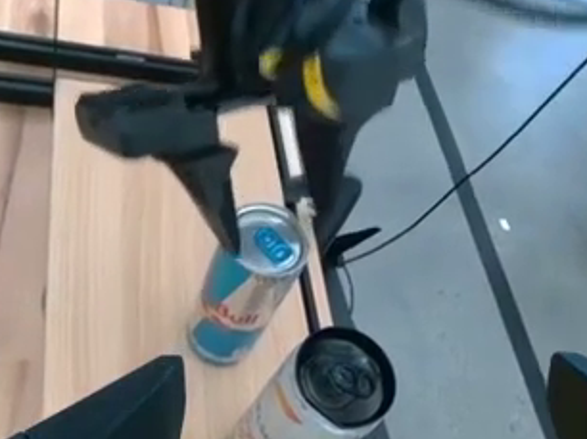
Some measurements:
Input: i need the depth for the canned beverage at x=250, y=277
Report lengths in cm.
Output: 36.6 cm
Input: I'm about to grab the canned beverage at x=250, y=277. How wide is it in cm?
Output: 4.9 cm
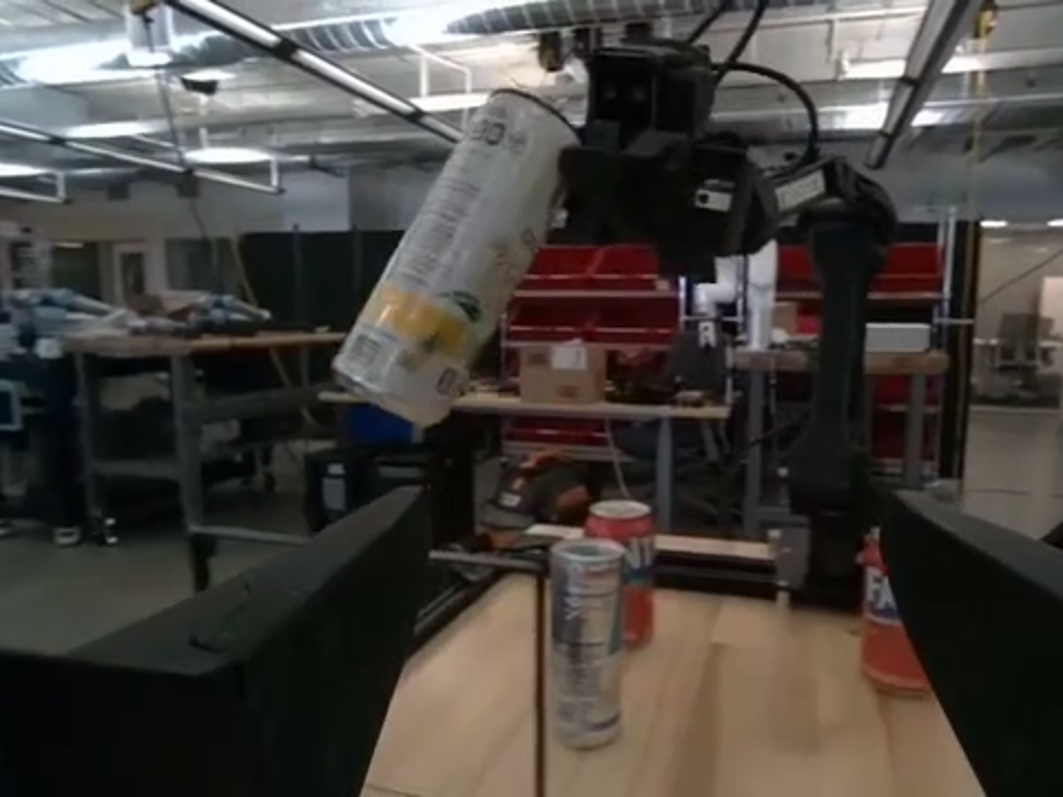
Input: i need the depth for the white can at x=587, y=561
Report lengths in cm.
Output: 49.1 cm
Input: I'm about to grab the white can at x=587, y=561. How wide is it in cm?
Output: 4.9 cm
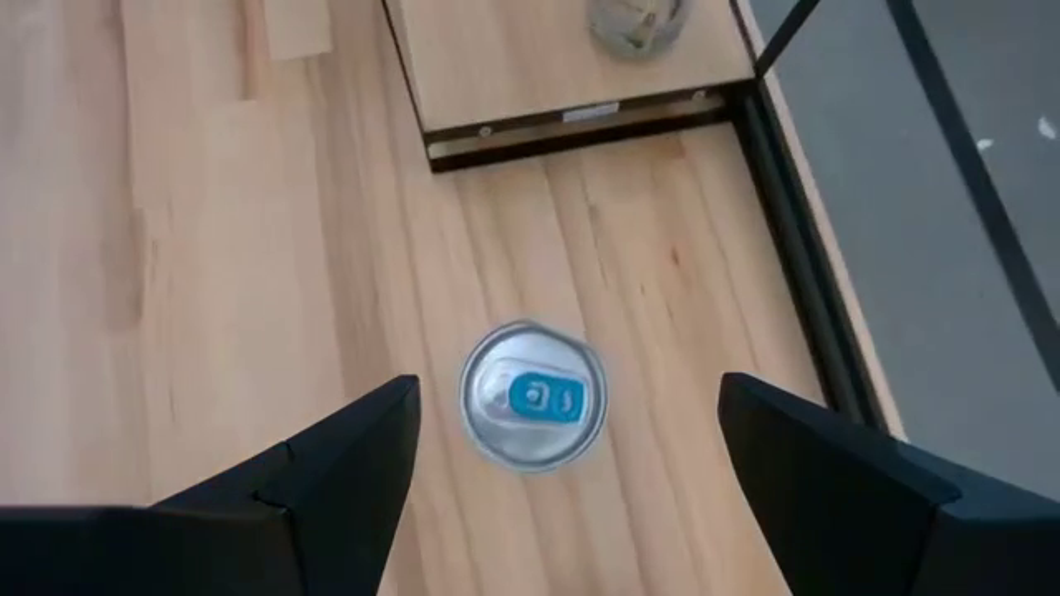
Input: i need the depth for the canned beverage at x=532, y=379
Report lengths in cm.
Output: 18.5 cm
